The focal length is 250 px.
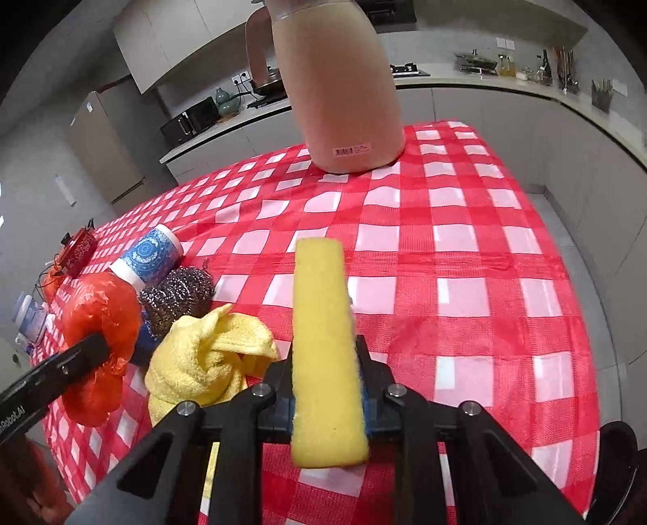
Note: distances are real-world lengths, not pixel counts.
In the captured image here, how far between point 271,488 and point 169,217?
467 mm

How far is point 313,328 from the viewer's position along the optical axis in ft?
0.293

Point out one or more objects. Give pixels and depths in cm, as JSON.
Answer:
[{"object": "sponge", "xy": [324, 343], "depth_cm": 8.5}]

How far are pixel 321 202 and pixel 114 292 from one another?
0.693 feet

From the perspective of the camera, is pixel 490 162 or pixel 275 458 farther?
pixel 490 162

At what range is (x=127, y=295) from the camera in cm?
11.9

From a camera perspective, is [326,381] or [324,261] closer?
[326,381]

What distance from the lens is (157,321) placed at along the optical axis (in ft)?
0.514

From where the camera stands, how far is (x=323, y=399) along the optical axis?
73mm

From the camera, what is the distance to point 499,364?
11.1 cm

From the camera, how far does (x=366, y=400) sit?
0.075 m

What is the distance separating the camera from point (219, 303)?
207 millimetres

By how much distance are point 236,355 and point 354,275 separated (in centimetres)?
10.0

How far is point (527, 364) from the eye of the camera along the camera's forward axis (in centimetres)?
10.3

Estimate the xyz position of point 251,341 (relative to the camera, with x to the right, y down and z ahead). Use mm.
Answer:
(-43, 37, 135)

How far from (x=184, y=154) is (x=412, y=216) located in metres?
2.077

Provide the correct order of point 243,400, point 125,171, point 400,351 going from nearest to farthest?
point 243,400 → point 400,351 → point 125,171

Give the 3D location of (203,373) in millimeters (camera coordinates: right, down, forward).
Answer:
(-67, 52, 117)
